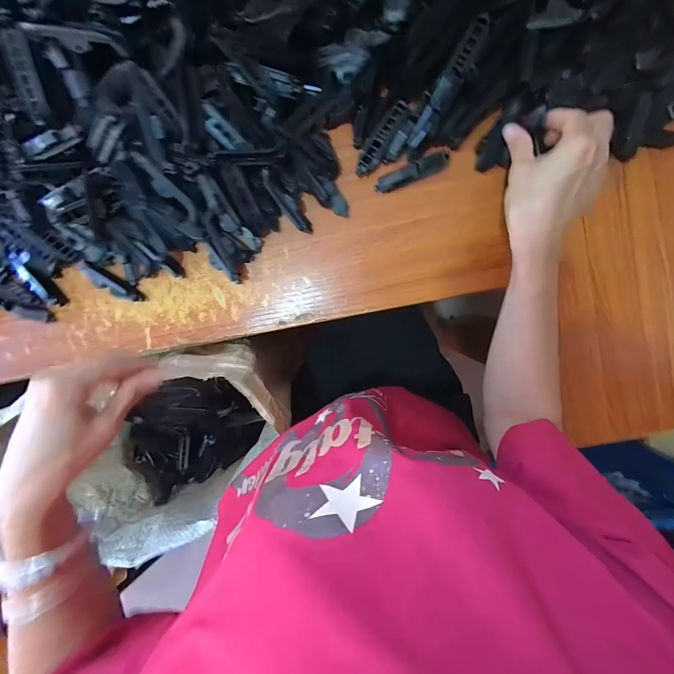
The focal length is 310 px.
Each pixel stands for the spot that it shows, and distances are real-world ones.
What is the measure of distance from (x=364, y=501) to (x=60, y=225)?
1.377ft

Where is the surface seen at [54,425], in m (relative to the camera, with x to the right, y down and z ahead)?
(-0.196, 0.062, 0.219)

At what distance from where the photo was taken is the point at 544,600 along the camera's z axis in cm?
13.8

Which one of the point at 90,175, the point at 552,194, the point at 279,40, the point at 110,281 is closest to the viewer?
the point at 552,194

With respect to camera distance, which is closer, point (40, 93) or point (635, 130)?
point (40, 93)

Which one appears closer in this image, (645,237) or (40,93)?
(40,93)

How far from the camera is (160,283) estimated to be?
0.372m

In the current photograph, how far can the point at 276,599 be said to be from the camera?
0.490 feet

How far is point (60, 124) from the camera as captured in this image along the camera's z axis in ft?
0.963

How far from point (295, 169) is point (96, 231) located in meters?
0.223

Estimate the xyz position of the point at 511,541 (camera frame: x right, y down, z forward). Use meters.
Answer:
(0.090, 0.106, 0.162)

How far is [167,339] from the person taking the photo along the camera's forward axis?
382 millimetres

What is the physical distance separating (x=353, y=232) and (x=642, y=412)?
1.273ft

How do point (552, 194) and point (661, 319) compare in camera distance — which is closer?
point (552, 194)

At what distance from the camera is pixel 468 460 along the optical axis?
212mm

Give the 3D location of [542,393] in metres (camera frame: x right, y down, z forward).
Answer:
(0.205, 0.057, 0.310)

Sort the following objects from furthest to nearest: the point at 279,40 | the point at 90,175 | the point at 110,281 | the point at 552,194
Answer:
the point at 110,281, the point at 90,175, the point at 279,40, the point at 552,194

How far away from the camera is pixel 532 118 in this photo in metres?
0.290

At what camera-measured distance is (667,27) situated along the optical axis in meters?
0.282

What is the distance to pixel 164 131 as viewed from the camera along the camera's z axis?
0.303 metres

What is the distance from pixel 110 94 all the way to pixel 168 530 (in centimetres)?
47.6

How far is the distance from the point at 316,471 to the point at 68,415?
181 millimetres

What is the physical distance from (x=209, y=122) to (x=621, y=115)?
40.4cm
